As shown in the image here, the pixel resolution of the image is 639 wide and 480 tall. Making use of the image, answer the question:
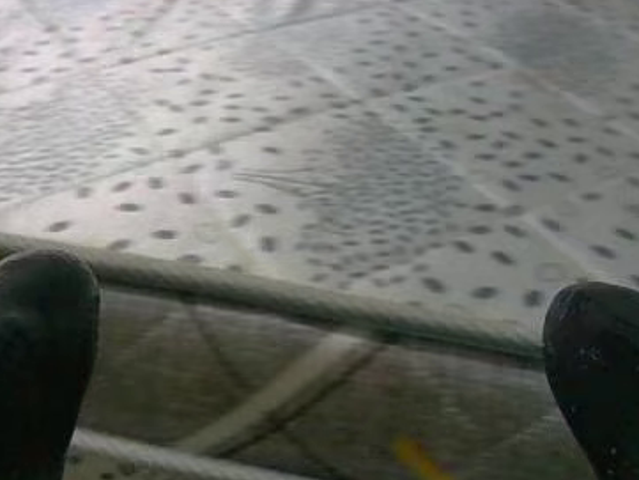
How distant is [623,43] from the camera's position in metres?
0.43

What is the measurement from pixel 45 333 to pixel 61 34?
1.270 ft

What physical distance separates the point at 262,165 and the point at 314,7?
0.607ft

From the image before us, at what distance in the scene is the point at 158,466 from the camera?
10.50 inches

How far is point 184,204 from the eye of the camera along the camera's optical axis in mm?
288

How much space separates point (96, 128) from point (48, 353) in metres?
0.27

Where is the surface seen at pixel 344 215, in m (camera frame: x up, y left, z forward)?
(0.010, -0.009, 0.286)

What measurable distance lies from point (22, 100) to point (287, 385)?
0.698 feet

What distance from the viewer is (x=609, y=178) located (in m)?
0.32

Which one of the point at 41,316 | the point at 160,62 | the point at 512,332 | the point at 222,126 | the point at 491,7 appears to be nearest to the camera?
the point at 41,316

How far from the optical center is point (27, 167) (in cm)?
30.6

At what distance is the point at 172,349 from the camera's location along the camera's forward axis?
253 mm

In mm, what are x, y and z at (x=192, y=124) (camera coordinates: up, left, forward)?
(54, 61, 337)

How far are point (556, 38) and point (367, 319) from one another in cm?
27.0

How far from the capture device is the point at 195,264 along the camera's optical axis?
257 millimetres

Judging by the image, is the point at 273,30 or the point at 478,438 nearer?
the point at 478,438

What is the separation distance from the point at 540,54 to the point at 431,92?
87 millimetres

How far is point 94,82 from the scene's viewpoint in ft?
1.22

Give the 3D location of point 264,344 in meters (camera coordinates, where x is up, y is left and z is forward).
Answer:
(-0.036, 0.019, 0.247)

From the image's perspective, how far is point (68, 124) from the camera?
1.101 feet

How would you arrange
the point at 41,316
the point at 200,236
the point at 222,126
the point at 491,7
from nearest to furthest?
1. the point at 41,316
2. the point at 200,236
3. the point at 222,126
4. the point at 491,7

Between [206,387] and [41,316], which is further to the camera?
[206,387]

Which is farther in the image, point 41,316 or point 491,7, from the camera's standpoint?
point 491,7
